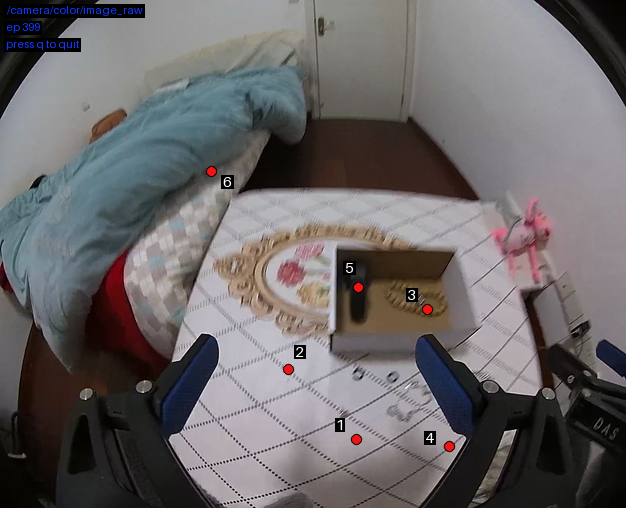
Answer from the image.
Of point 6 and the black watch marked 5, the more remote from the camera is point 6.
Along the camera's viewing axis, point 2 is 281 millimetres out.
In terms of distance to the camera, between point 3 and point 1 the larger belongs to point 3.
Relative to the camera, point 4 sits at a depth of 199 millimetres.
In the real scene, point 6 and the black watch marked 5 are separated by 487 millimetres, point to point.
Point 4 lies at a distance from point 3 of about 200 millimetres.
